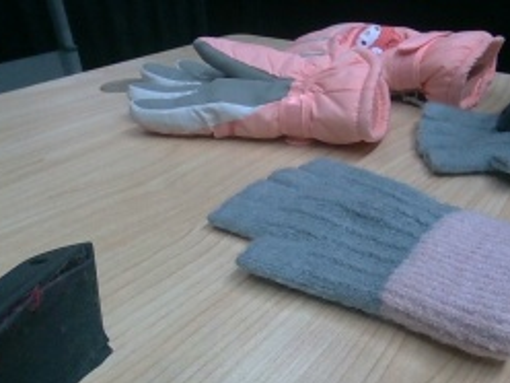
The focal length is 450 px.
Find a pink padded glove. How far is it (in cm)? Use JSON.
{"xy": [439, 62], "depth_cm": 34.0}
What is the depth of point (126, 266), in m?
0.211
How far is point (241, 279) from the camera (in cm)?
20.2
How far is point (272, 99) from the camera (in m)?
0.307
